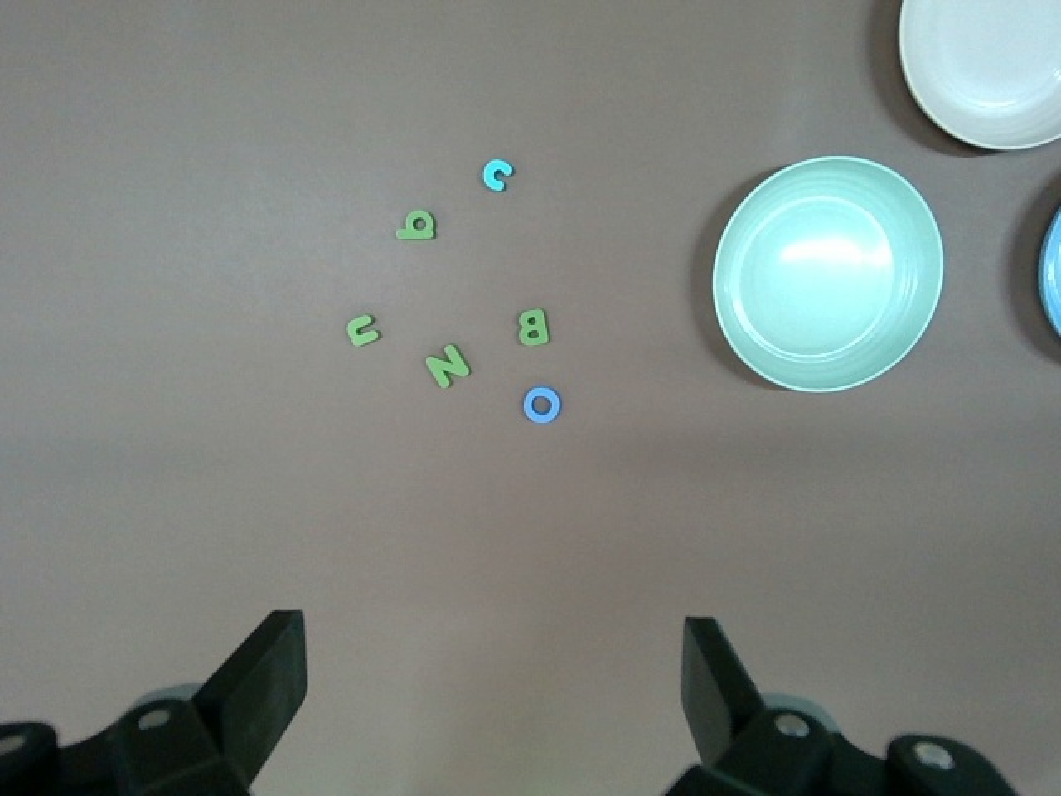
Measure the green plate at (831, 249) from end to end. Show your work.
Actual span ≈ 19.6 cm
Edges: (828, 158), (828, 390)
Span in the image = 390 - 158 = 232 px
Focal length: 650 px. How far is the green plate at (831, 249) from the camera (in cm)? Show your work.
Depth = focal length × actual span / span in the image = 650 × 19.6 / 232 = 54.9 cm
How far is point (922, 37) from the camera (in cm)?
52.7
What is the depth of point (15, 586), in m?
0.620
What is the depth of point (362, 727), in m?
0.650
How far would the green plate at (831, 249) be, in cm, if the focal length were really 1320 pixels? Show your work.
Depth = focal length × actual span / span in the image = 1320 × 19.6 / 232 = 111.5 cm
